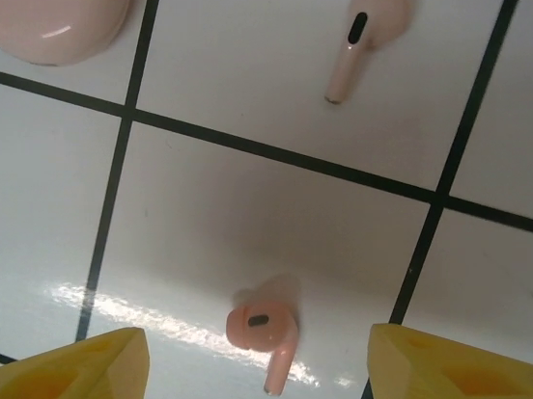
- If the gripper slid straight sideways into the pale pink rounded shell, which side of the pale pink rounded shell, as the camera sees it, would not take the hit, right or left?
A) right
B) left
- B
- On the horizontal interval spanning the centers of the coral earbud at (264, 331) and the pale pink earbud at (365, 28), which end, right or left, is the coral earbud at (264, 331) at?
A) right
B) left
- B
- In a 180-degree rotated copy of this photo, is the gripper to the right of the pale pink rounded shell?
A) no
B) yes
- A
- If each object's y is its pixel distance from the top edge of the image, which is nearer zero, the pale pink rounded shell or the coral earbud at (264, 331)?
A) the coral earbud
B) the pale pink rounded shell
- B
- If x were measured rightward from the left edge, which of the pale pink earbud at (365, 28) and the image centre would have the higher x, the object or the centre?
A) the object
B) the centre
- A
